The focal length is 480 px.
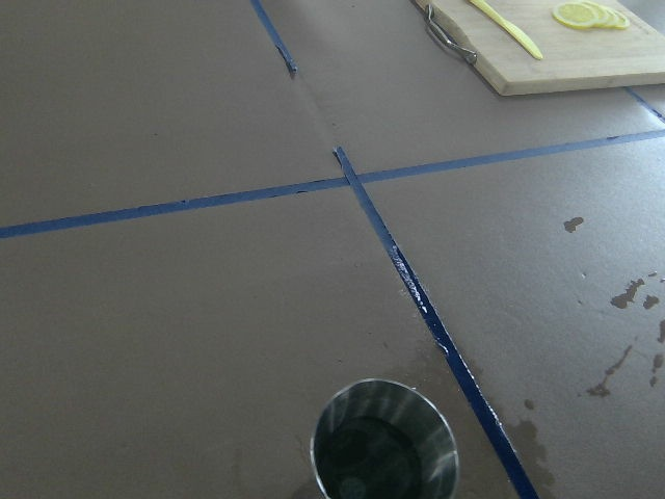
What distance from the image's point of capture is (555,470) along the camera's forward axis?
27.6 centimetres

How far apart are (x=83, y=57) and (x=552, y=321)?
457 mm

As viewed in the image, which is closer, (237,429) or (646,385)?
(237,429)

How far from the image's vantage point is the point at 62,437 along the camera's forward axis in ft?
0.805

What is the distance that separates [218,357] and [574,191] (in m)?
0.344

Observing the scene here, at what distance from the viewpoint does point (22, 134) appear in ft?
1.215

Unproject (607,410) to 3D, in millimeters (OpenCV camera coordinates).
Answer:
(174, 100, 305)

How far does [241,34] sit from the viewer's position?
1.670 ft

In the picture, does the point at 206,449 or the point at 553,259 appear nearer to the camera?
the point at 206,449

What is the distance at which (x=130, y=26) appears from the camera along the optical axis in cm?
48.4

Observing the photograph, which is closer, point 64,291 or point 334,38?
point 64,291

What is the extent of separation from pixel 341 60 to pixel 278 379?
360 millimetres

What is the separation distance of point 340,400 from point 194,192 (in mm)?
200

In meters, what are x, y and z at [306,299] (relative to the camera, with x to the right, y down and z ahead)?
(-0.018, 0.032, 0.319)

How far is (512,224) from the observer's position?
39.8cm

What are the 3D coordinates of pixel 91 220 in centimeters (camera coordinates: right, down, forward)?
(-16.5, -2.1, 33.1)

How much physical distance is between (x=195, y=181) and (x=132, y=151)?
5.8 cm

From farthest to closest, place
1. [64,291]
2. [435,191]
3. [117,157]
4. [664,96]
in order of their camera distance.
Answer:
[664,96] > [435,191] > [117,157] > [64,291]

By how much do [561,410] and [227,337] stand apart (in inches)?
8.34

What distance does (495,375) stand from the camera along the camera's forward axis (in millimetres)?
307

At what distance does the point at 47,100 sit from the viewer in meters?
0.398

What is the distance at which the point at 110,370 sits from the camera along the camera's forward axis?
0.270 m

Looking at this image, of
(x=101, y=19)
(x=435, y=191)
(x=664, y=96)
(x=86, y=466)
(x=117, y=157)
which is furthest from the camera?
(x=664, y=96)
